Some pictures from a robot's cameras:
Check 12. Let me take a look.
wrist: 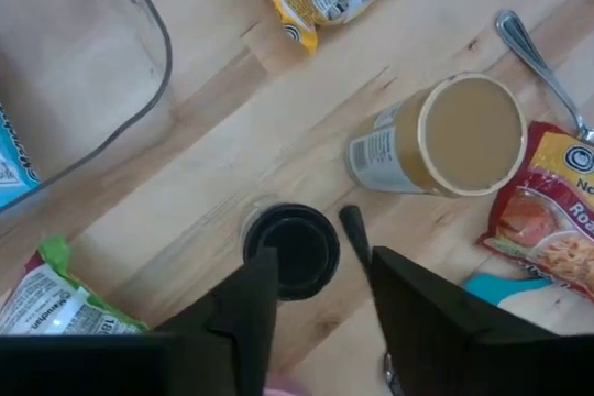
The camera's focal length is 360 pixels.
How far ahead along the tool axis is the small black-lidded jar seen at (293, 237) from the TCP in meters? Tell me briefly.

Around 0.047 metres to go.

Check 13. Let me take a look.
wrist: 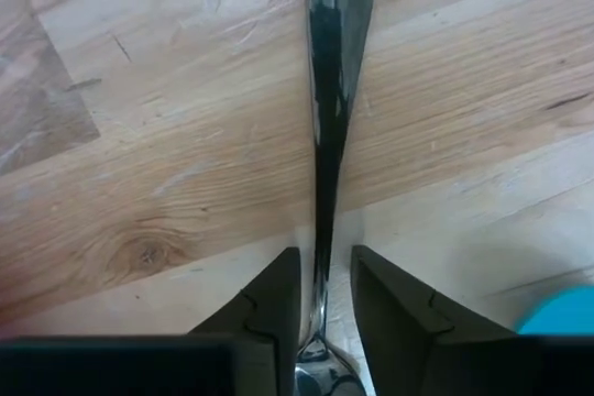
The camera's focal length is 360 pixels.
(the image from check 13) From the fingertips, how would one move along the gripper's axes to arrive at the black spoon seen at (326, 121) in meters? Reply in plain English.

About 0.002 metres to the left, 0.043 metres up and 0.000 metres back.

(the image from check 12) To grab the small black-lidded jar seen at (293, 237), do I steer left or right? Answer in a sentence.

I'd say left.

